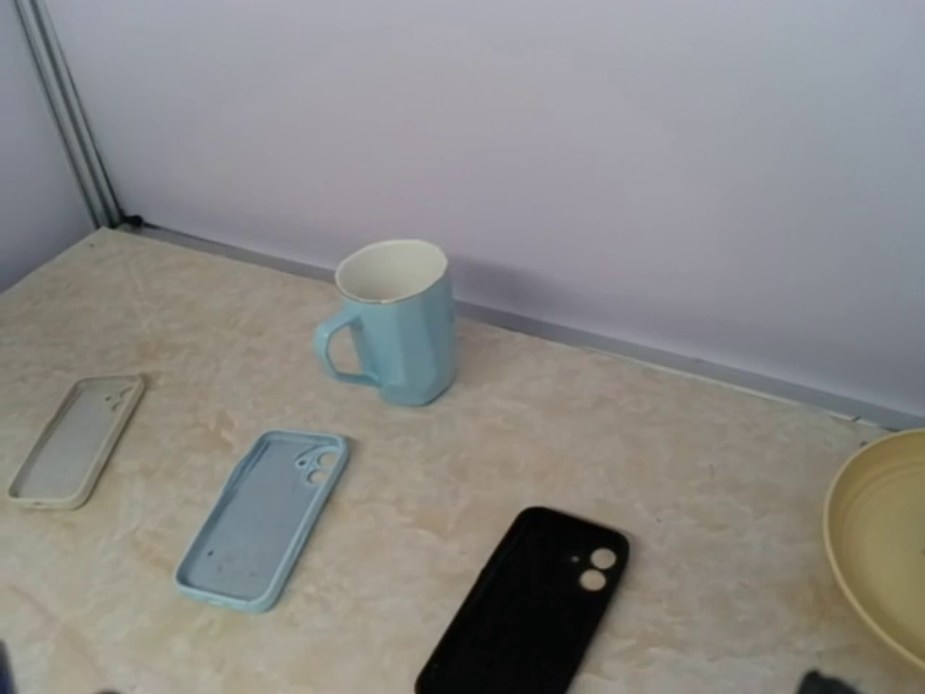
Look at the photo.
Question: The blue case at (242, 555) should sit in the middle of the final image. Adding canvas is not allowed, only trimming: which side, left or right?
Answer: right

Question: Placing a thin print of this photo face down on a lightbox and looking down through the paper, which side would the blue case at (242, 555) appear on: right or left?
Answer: right

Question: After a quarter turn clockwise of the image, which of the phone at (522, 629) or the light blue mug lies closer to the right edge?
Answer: the light blue mug

